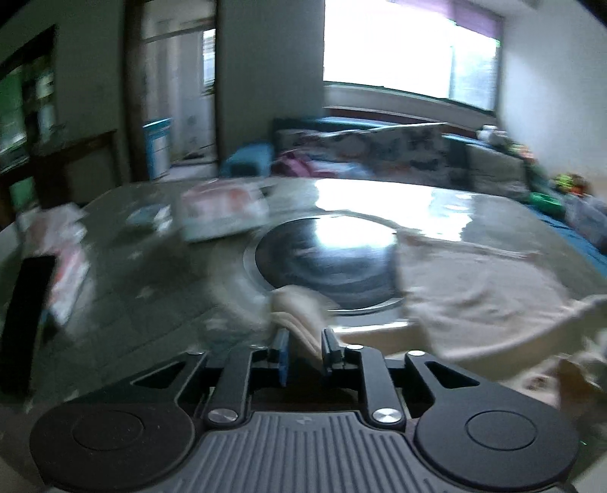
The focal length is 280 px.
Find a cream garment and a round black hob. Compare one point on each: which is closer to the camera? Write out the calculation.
Cream garment: at (467, 288), depth ≈ 30.7 cm
Round black hob: at (323, 261), depth ≈ 36.2 cm
Comparison: 30.7 < 36.2
Answer: cream garment
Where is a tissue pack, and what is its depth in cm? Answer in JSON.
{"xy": [223, 212], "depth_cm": 37.6}
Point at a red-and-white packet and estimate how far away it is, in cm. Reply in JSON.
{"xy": [68, 266], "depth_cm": 25.9}
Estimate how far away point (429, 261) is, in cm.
36.0
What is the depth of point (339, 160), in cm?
177.3
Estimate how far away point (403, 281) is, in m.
0.320
